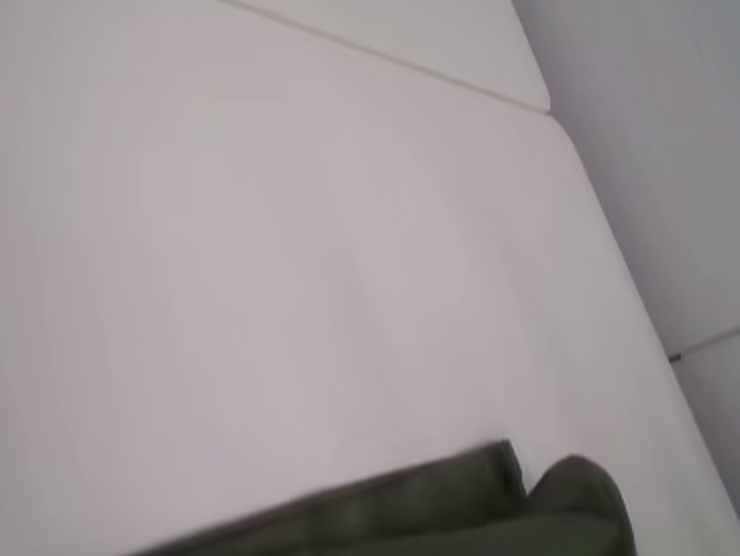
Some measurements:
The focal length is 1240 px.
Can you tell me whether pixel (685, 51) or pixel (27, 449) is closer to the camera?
pixel (27, 449)
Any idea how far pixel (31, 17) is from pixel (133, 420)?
approximately 153 millimeters
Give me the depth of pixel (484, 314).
approximately 657 millimeters
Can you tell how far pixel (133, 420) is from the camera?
approximately 397 millimeters
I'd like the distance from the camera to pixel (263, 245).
approximately 505 millimeters
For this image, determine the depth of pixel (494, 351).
approximately 646 millimeters
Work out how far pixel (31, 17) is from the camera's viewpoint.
approximately 442 millimeters
